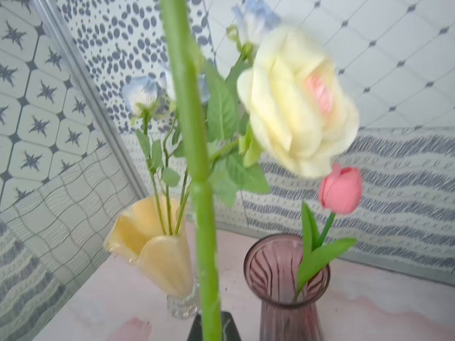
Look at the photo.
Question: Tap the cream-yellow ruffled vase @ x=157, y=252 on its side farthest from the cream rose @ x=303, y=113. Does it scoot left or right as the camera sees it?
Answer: Right.

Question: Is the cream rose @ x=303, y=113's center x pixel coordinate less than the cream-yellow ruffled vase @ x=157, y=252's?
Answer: No.

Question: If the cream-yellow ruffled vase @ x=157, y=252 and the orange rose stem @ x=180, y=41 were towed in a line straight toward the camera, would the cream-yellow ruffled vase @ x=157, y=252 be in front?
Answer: No.

